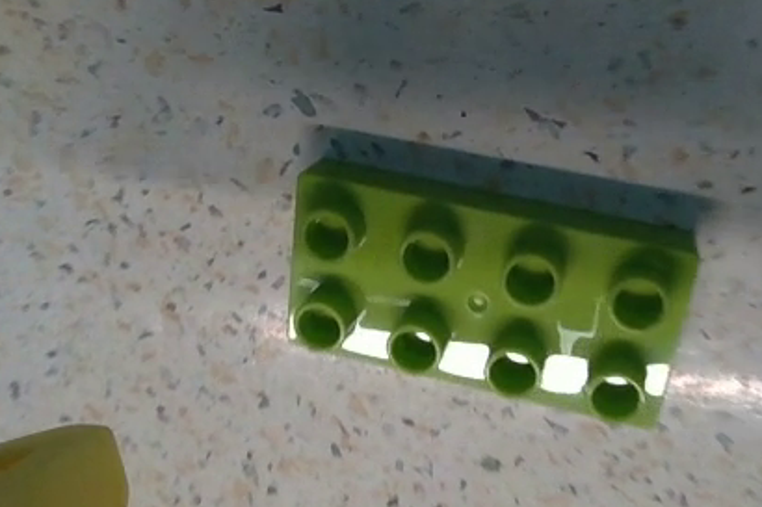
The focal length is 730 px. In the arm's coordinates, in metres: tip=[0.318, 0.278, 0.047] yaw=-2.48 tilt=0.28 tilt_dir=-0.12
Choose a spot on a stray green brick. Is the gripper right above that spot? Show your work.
Stray green brick: pixel (543, 303)
Where the gripper would land: (506, 377)
Offset right in the picture ≈ 0.005 m
Offset up in the picture ≈ 0.014 m
Picture right, in the arm's axes = (cos(yaw), sin(yaw)) = (cos(-2.48), sin(-2.48)) = (-0.789, -0.614)
Picture up, in the arm's axes = (-sin(yaw), cos(yaw)) = (0.614, -0.789)
Move = offset right · picture right + offset up · picture up = 0.005 · (-0.789, -0.614) + 0.014 · (0.614, -0.789) = (0.005, -0.014) m
Goal = tip + move = (0.318, 0.278) + (0.005, -0.014) = (0.323, 0.264) m
Length of the move = √(0.005² + (-0.014)²) = 0.015 m
Lined up (within 0.02 m)? 0.015 < 0.02, so yes
